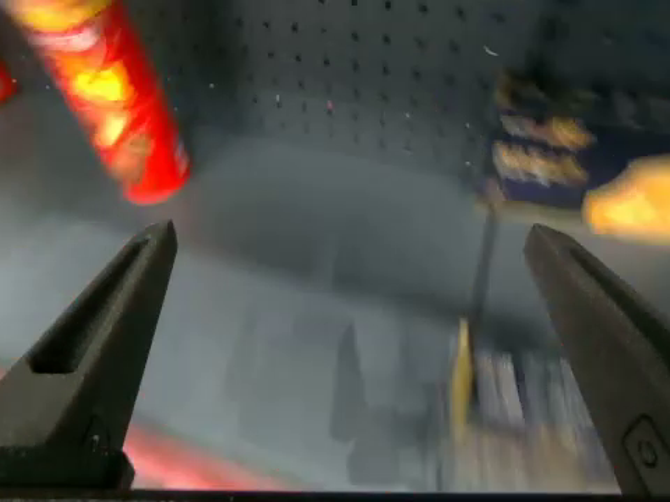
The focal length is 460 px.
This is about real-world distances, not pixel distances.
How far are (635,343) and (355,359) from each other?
265mm

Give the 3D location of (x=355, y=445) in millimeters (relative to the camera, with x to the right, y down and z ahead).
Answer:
(13, 131, 306)

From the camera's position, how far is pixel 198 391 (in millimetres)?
326

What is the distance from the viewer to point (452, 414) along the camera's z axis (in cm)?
31.6

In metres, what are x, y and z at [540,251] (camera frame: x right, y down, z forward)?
(0.052, 0.000, 0.117)

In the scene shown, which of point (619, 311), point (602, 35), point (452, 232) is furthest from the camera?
point (452, 232)

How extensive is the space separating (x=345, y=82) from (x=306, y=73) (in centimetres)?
3.6

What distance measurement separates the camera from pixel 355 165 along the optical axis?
0.45 metres

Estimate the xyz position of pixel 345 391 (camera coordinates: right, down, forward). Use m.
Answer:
(0.007, 0.100, 0.326)

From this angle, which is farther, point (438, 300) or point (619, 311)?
point (438, 300)

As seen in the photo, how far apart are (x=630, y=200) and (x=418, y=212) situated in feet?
0.56

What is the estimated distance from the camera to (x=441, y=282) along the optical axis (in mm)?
371

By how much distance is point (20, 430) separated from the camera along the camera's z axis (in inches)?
2.49

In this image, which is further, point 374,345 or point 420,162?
point 420,162

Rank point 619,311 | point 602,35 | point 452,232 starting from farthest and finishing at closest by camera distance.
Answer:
point 452,232
point 602,35
point 619,311

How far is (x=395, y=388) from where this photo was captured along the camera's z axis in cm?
32.7

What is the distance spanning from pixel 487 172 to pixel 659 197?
134mm

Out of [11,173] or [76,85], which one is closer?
[76,85]

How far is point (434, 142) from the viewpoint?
42.1 cm

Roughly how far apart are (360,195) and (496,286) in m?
0.14

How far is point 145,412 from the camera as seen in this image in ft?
1.04

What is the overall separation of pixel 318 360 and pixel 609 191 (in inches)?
10.60

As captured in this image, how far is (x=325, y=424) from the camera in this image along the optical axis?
313 mm
